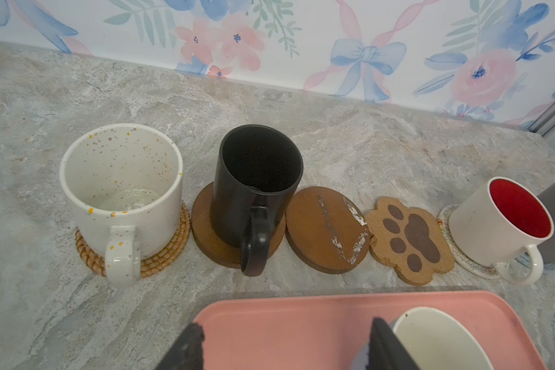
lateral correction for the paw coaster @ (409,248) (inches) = right by 6.5
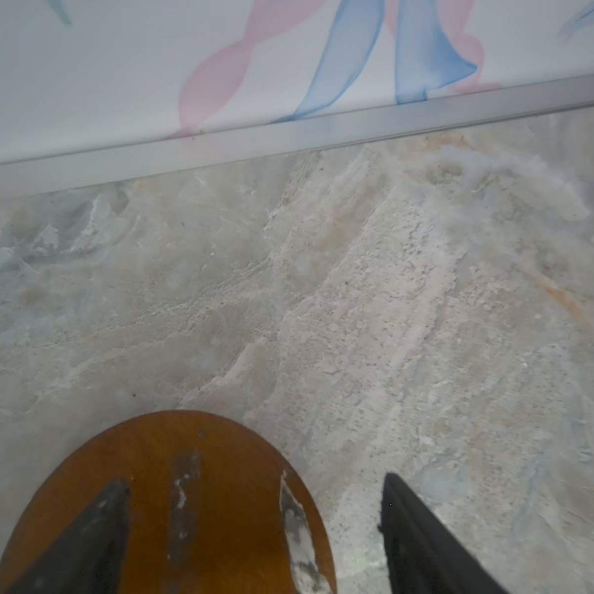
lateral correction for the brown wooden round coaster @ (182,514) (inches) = left by 0.9
